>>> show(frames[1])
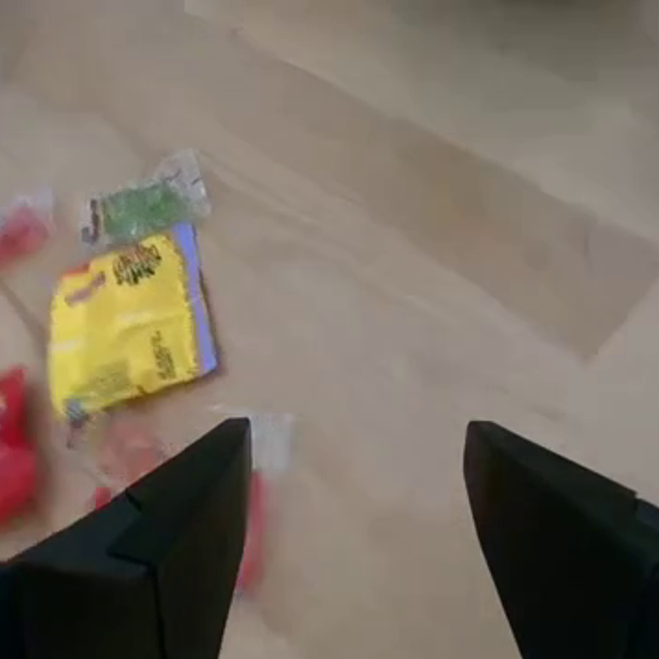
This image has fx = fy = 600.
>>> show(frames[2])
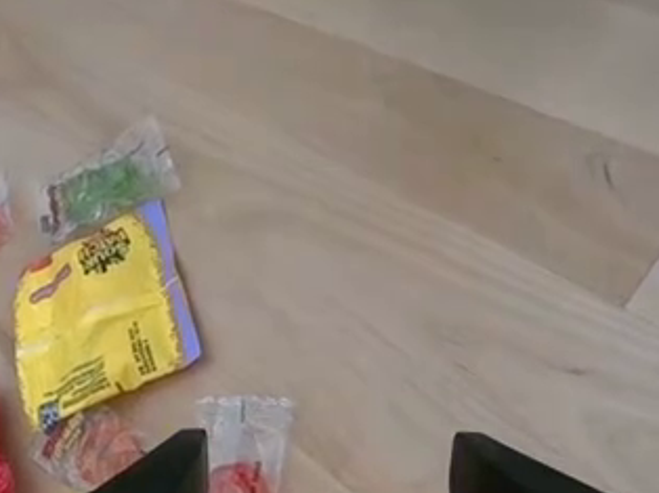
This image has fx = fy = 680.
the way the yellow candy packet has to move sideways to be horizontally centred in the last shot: right.
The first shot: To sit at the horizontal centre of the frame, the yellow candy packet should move right.
